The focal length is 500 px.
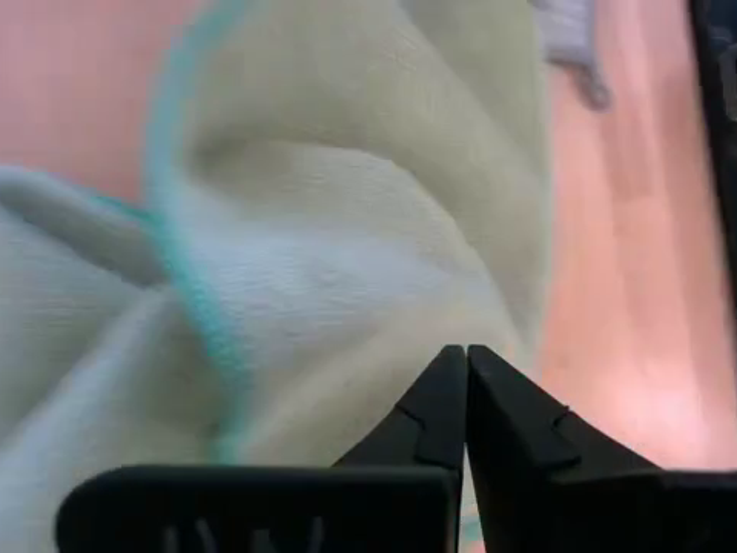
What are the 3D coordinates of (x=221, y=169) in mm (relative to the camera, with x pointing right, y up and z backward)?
(-40, 29, -141)

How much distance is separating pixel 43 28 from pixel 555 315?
214mm

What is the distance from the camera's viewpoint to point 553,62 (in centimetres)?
23.1

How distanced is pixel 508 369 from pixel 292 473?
59 mm

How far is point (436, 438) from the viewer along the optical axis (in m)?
0.063

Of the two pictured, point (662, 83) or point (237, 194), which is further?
point (662, 83)

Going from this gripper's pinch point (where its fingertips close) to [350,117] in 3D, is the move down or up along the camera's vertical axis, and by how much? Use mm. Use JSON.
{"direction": "up", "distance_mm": 69}

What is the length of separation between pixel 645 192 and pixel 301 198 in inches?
8.00

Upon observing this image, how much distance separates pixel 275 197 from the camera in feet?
0.465

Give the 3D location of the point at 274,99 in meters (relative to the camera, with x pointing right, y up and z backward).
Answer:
(-0.027, 0.051, -0.146)

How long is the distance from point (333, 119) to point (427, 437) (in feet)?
0.376

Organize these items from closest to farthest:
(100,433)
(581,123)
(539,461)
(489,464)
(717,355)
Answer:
(539,461)
(489,464)
(100,433)
(581,123)
(717,355)

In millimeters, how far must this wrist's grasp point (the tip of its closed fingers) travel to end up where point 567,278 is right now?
143

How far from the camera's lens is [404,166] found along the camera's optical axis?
161mm

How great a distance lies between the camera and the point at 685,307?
0.868 feet

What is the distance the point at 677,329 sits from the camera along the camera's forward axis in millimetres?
261

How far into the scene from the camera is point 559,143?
23.1 centimetres

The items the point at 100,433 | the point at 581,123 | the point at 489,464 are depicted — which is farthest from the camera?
the point at 581,123

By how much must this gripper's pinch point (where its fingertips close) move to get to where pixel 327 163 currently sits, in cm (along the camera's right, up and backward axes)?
(-3.3, 5.4, -4.3)

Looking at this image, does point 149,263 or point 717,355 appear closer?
point 149,263

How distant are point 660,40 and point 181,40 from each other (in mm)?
254

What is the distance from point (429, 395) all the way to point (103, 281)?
0.364 feet

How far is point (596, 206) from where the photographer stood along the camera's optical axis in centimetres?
23.9

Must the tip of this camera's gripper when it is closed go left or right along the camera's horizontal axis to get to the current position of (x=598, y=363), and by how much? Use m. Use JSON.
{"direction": "right", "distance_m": 0.092}

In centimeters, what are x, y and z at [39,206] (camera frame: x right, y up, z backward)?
(-8.8, 1.9, -14.3)

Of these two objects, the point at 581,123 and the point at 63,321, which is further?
the point at 581,123

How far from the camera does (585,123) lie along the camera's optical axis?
239 mm
